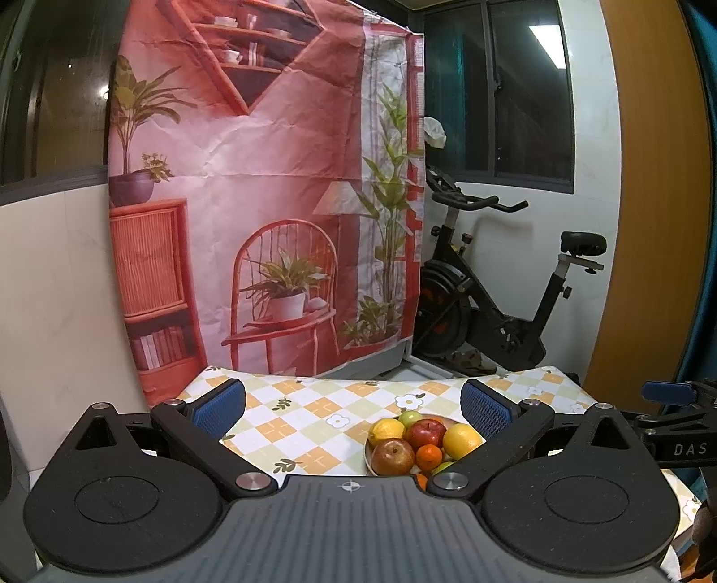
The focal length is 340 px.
Work out whether the surface at x=305, y=430 or the surface at x=558, y=444 is the more distant one.
The surface at x=305, y=430
What depth does the camera see the surface at x=600, y=178 at?
113.1 centimeters
What distance separates the surface at x=316, y=253 from the camera?
114.3 centimeters
What is the depth value of the surface at x=524, y=323?
131.6 centimeters
What's the distance to the surface at x=229, y=374 from the camera position?
75.7 centimeters
how far away is the surface at x=421, y=131 from the camera in this shot
134.6 centimeters
Could you work out the distance between the surface at x=421, y=131 and the surface at x=316, y=253?
76.9 centimeters
